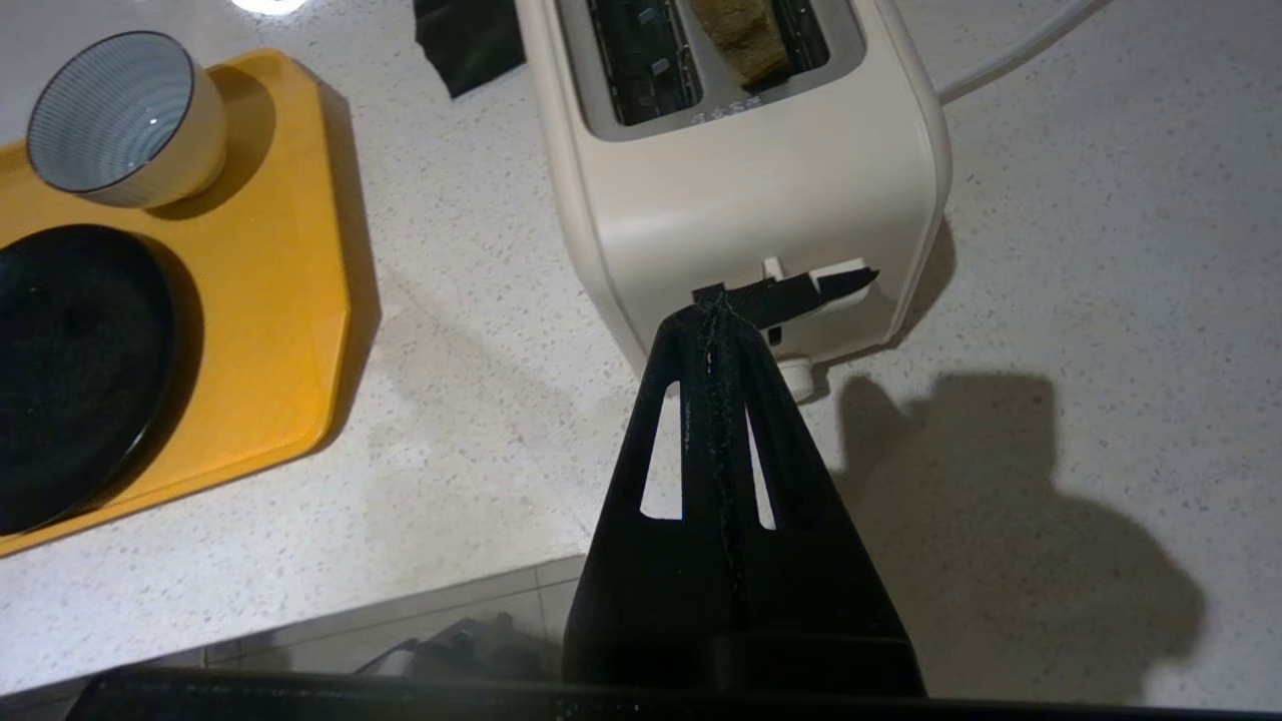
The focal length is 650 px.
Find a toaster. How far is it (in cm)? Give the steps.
Location: (732, 186)
Opposite edges: (557, 199), (945, 199)
Span in pixels = 945 - 557 = 388 px
True span ~ 12.2 cm
Distance = focal length * true span / span in pixels = 650 * 12.2 / 388 = 20.4 cm
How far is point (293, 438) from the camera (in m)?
0.385
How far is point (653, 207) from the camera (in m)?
0.200
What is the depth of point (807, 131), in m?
0.195
